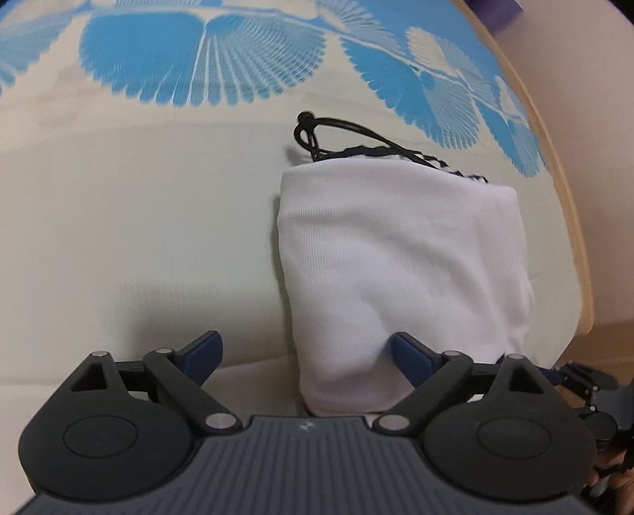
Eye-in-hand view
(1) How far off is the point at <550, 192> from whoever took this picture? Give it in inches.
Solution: 19.5 in.
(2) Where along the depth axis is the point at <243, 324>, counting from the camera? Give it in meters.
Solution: 0.157 m.
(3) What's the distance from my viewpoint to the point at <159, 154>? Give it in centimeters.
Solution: 15.2 cm.
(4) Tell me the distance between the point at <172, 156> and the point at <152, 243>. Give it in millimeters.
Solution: 56 mm.
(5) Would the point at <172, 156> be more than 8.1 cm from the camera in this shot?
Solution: Yes.
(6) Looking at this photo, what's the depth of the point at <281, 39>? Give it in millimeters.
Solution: 231 mm.
